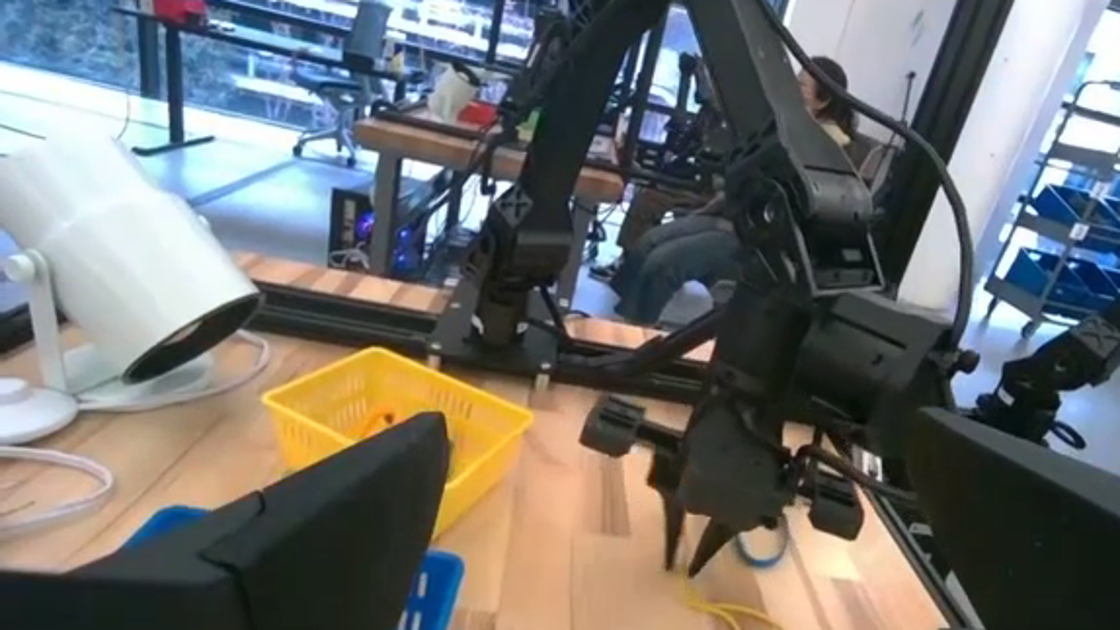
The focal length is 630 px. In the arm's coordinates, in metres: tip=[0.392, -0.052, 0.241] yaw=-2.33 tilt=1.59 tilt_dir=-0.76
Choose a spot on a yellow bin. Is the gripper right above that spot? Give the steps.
Yellow bin: at (375, 383)
Going straight down, the gripper lands: below the image
Offset right in the image ≈ -0.175 m
Offset up in the image ≈ 0.365 m
Image right, in the arm's axes = (cos(yaw), sin(yaw)) = (cos(-2.33), sin(-2.33)) = (-0.688, -0.725)
Image up, in the arm's axes = (-sin(yaw), cos(yaw)) = (0.725, -0.688)
Move = offset right × image right + offset up × image up = -0.175 × (-0.688, -0.725) + 0.365 × (0.725, -0.688) = (0.385, -0.124) m
New position = tip + move = (0.392, -0.052) + (0.385, -0.124) = (0.777, -0.176) m
Distance to move = √(0.385² + (-0.124)²) = 0.404 m
Lined up (within 0.02 m)? 0.404 ≥ 0.02, so no
